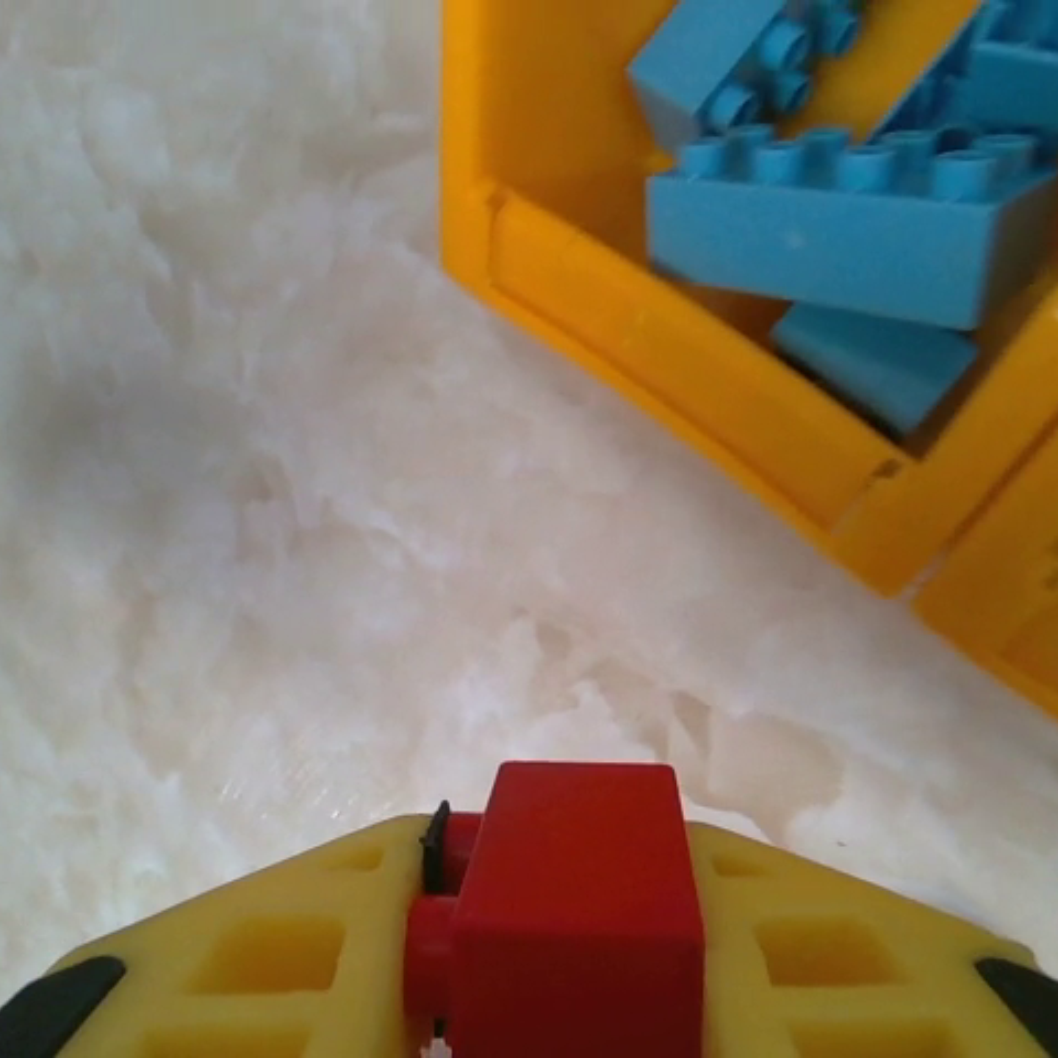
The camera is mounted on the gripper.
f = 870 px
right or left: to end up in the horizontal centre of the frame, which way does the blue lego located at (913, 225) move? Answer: left
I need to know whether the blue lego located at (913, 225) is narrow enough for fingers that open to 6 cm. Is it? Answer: yes
